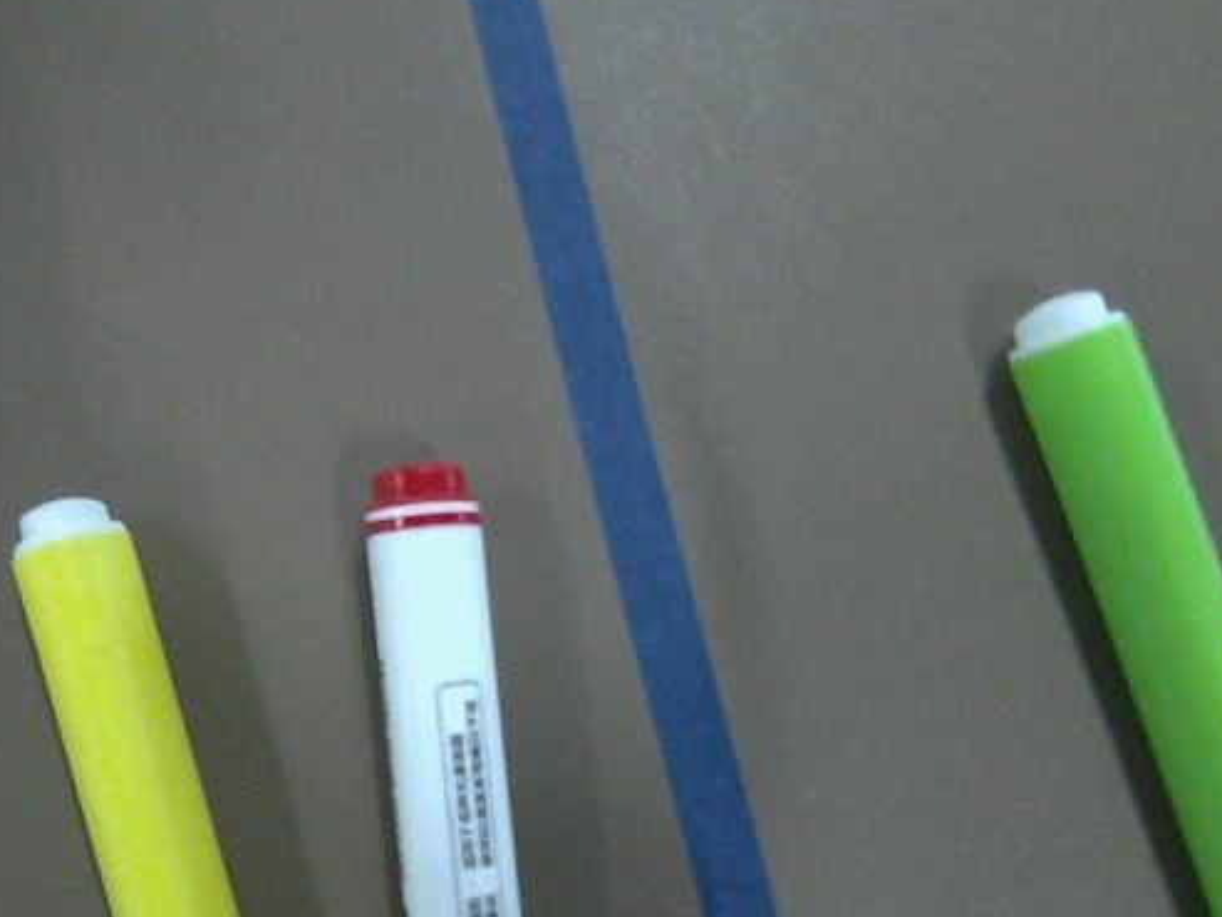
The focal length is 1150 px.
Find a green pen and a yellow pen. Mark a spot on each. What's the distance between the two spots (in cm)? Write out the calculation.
Green pen: pixel (1079, 365), depth ~ 15.1 cm
Yellow pen: pixel (75, 563), depth ~ 15.1 cm
Offset across the image ~ 13.4 cm
Depth offset = 15.1 - 15.1 = 0.0 cm
Straight-line distance = sqrt(offset across the image**2 + depth offset**2) = sqrt(13.4**2 + 0.0**2) = 13.4 cm
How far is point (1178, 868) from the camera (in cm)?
15.8
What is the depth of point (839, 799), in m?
0.160
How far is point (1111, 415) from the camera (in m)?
0.150
